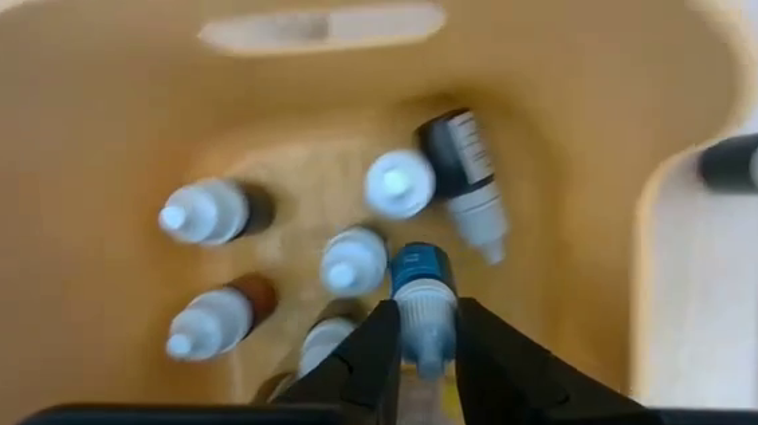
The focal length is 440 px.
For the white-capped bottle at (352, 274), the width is 0.017 m.
